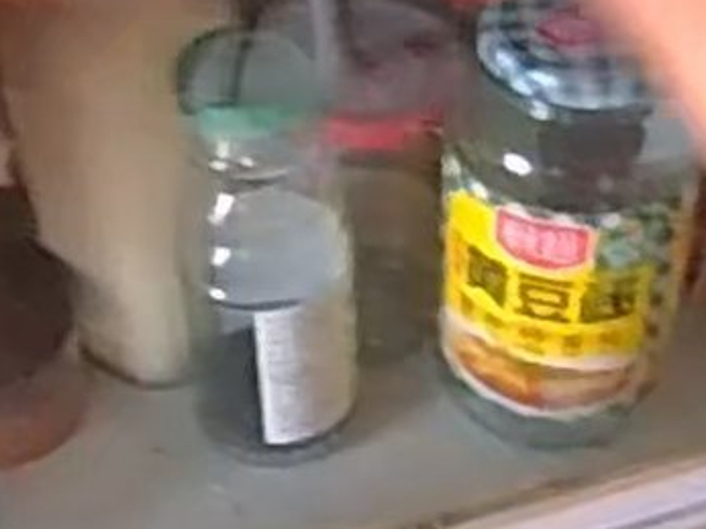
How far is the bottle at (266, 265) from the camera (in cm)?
50.3
